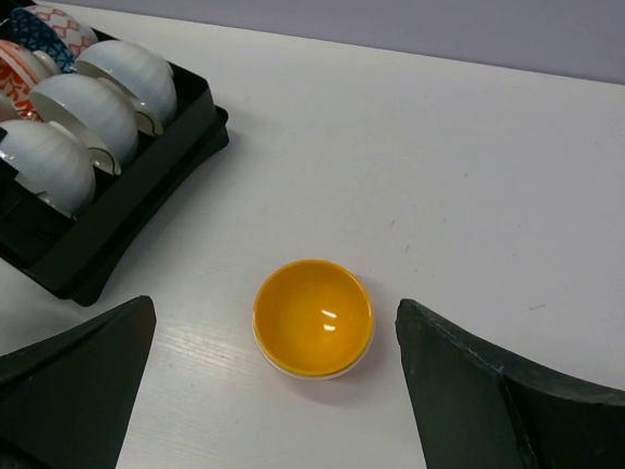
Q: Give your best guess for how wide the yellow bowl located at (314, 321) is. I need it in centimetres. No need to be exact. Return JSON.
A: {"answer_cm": 11}
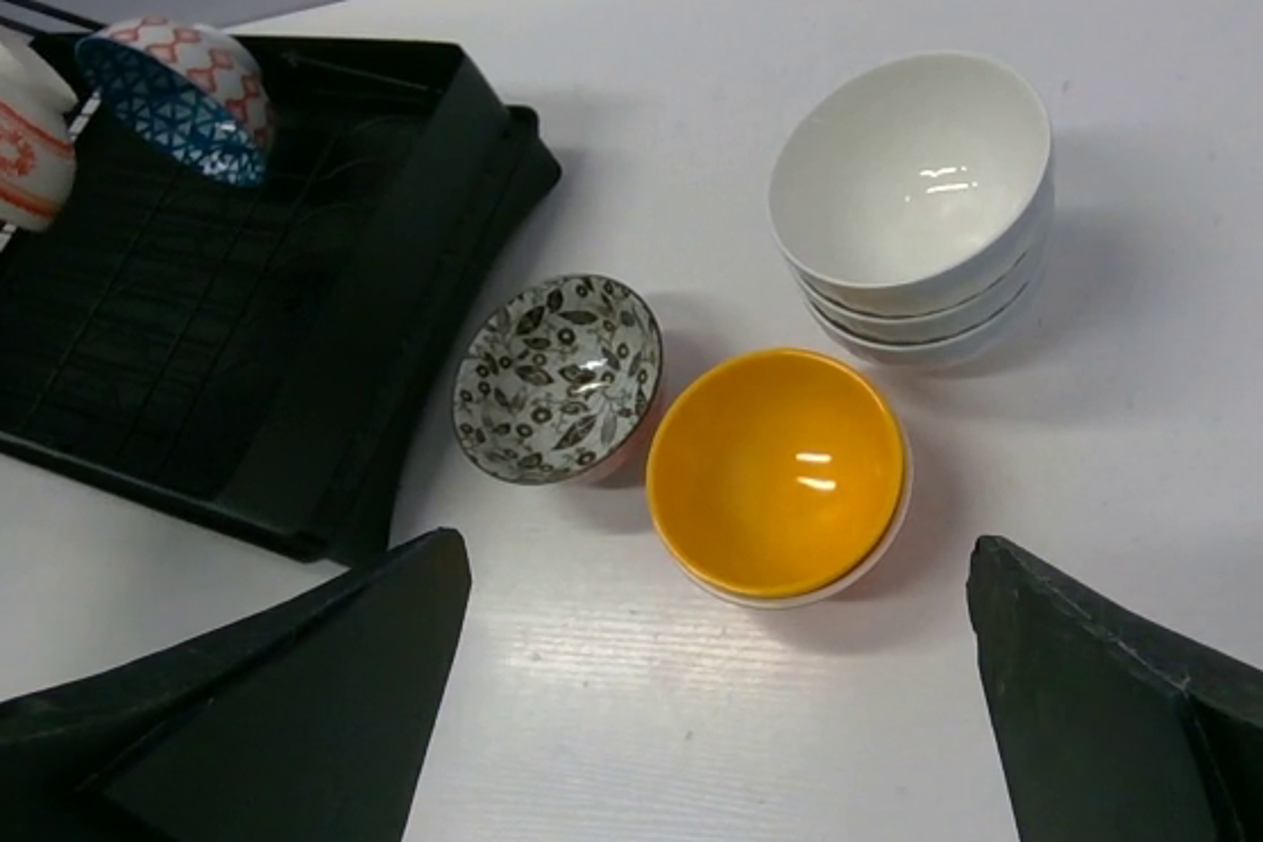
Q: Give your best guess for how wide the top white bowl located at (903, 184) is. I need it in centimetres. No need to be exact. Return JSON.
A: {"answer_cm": 12}
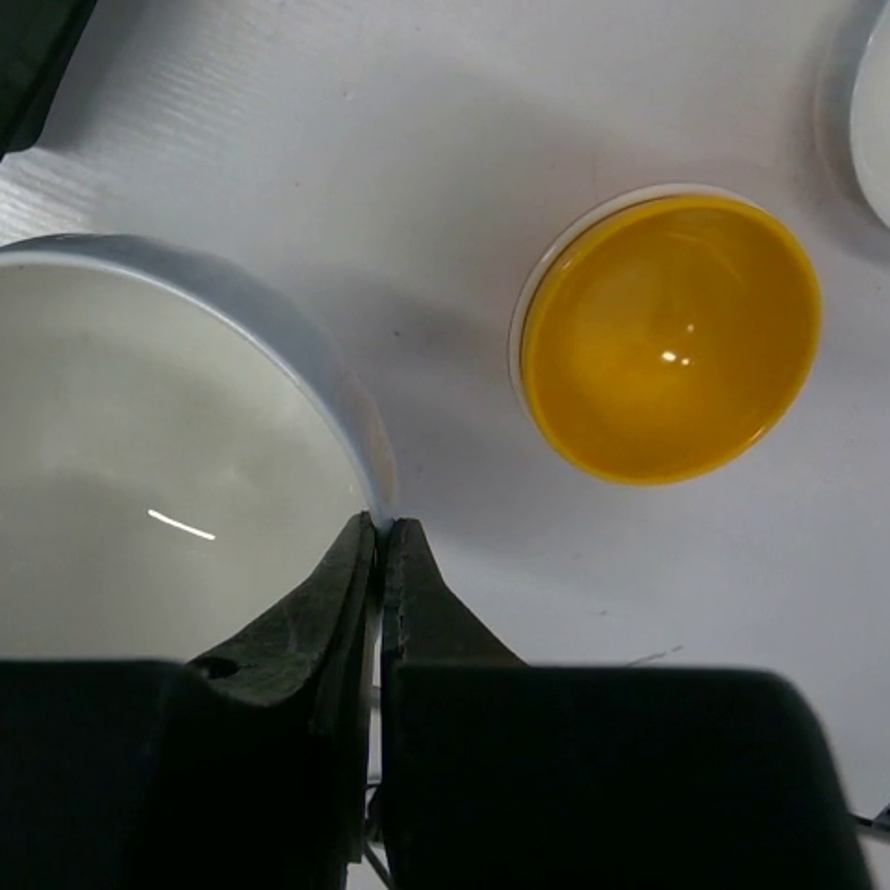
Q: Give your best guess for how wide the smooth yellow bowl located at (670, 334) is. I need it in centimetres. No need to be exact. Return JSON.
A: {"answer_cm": 11}
